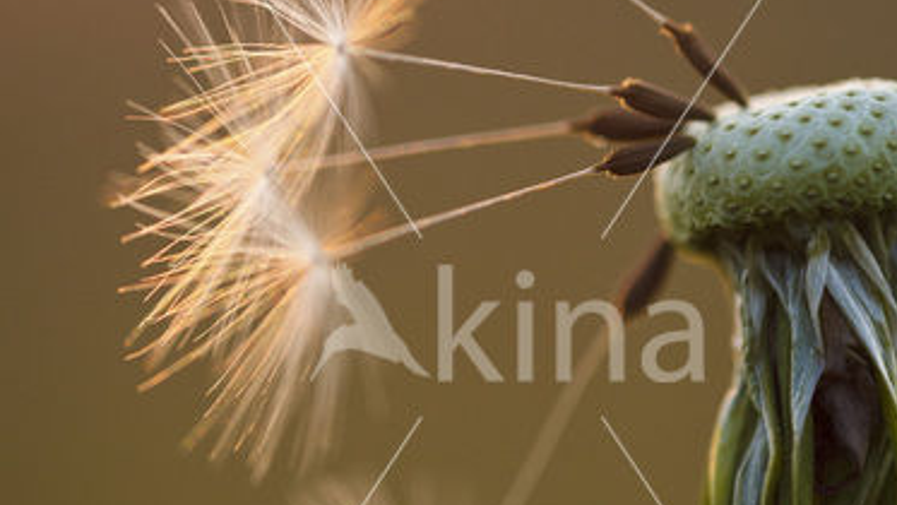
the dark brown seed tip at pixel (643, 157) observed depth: 2 in
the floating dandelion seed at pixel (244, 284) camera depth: 3 in
